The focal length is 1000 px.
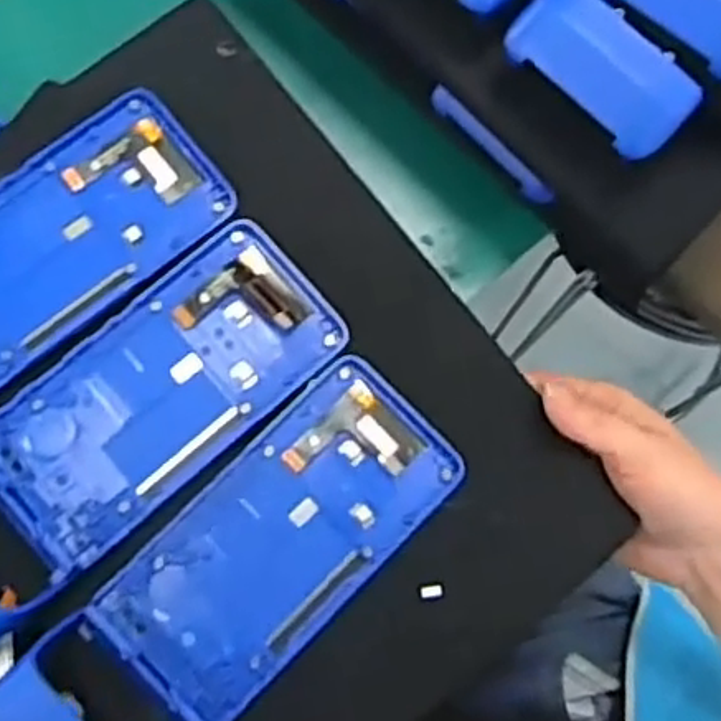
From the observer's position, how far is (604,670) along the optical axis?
22.69 inches

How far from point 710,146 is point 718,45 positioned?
49mm

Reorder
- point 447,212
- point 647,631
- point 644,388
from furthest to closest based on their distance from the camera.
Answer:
point 644,388 → point 647,631 → point 447,212

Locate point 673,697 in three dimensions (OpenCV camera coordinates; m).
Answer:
(0.169, 0.181, 0.545)

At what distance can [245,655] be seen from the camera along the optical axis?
449 millimetres

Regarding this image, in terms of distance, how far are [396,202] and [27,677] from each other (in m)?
0.29

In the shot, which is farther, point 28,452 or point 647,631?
point 647,631

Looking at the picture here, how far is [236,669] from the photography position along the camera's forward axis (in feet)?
1.47

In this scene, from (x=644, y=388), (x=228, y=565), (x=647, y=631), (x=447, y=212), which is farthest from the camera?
(x=644, y=388)

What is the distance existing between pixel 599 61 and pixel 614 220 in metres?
0.07

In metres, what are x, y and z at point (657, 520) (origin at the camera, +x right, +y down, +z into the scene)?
(0.143, 0.077, 0.483)

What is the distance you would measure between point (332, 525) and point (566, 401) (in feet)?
0.40

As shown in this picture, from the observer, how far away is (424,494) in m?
0.47

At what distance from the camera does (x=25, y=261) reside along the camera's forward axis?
483mm

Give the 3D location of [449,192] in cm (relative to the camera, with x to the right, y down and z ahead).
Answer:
(4.8, -9.1, 53.8)

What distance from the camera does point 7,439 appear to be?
46.0 centimetres

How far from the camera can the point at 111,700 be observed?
47.0 cm

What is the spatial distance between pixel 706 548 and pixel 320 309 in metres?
0.22

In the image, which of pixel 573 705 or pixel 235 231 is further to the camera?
pixel 573 705

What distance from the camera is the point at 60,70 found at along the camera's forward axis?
0.53 metres

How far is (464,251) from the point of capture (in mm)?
528

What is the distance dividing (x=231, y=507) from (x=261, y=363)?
2.68 inches

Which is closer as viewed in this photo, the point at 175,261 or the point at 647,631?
the point at 175,261
